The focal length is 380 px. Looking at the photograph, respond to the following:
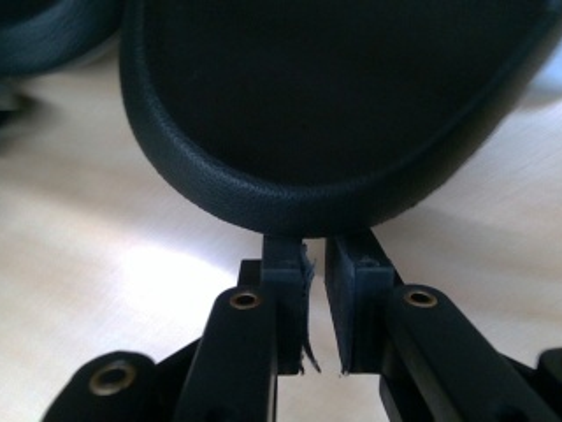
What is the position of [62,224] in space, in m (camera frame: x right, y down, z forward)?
(-0.074, 0.004, 0.129)

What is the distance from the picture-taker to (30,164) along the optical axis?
0.130m

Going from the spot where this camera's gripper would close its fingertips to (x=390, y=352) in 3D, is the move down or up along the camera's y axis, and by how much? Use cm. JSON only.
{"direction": "down", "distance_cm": 1.7}

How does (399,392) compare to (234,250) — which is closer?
(399,392)

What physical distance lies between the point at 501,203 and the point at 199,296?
0.323 ft

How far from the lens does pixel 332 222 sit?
0.229ft

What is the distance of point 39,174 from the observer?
12.9 cm

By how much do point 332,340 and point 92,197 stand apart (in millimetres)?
91

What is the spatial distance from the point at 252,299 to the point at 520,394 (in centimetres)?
4.2

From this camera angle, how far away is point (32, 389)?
130mm

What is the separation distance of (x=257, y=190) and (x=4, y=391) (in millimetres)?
131

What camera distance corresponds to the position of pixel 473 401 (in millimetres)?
47

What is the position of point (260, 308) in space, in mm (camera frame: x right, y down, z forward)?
(-3, 17, 66)

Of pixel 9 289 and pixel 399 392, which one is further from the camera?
pixel 9 289

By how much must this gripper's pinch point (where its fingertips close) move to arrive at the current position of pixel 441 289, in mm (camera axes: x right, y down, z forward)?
(41, 15, 5)

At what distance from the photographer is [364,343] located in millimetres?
75

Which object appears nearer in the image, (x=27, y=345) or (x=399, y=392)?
(x=399, y=392)

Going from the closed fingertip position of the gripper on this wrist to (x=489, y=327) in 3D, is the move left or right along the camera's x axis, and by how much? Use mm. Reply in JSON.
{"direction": "right", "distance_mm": 55}

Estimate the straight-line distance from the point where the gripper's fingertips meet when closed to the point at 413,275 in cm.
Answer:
3.5

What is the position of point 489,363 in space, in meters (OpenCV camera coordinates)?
(0.029, 0.021, 0.053)

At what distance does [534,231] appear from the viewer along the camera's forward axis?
114 millimetres

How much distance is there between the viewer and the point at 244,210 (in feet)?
0.226

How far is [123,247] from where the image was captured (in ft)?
0.416

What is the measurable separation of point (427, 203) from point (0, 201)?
0.470 ft

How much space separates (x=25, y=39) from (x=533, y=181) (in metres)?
0.144
